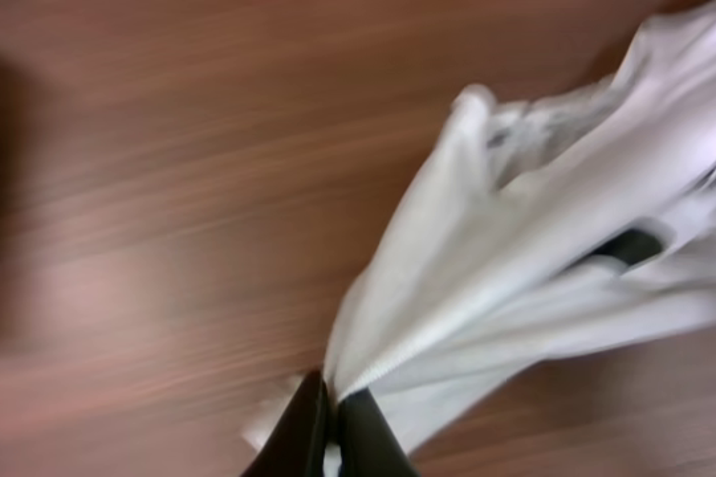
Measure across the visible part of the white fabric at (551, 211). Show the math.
Real size ~ 17.6 cm
Endpoints: (508, 104), (606, 347)
Size in the image = sqrt((606 - 508)**2 + (347 - 104)**2) = 262 px
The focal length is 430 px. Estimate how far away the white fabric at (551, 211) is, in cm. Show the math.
Distance from the camera = focal length * real size / size in the image = 430 * 17.6 / 262 = 28.9 cm
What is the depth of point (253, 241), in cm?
28.4
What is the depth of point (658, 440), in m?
0.284
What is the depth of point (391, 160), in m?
0.290
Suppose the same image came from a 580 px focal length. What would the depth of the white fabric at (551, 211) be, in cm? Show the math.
Distance from the camera = focal length * real size / size in the image = 580 * 17.6 / 262 = 39.0 cm
